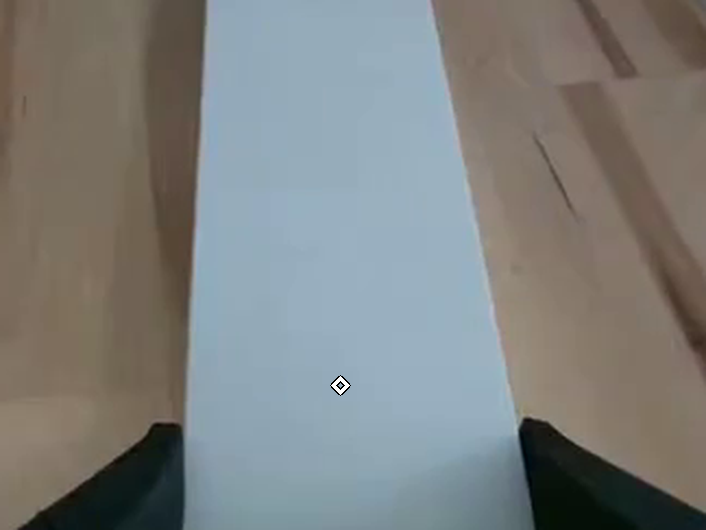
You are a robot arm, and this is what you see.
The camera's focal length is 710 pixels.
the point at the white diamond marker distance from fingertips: 16 mm.
